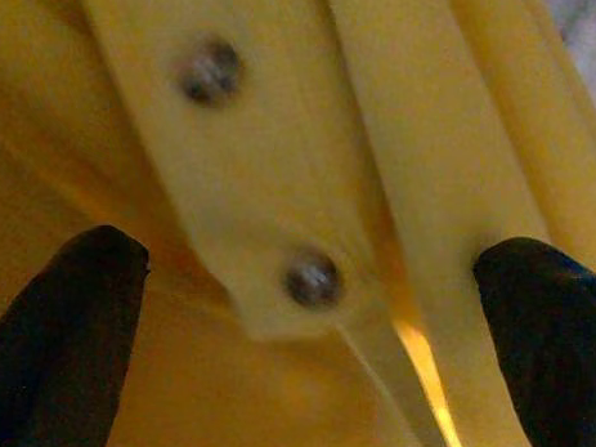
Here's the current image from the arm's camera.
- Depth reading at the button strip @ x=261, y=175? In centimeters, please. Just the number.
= 8.4
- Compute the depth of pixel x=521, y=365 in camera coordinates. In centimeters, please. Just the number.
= 8.2
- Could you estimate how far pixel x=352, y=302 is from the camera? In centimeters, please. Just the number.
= 9.1
